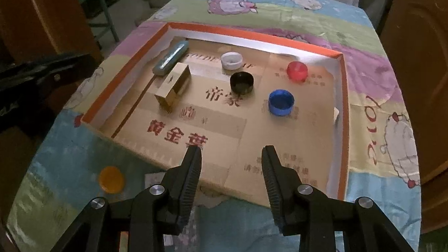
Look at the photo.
**Question:** With the gripper opened to 5 centimeters, will the blue cap at (281, 100) fit between the fingers? (yes/no)
**Answer:** Yes.

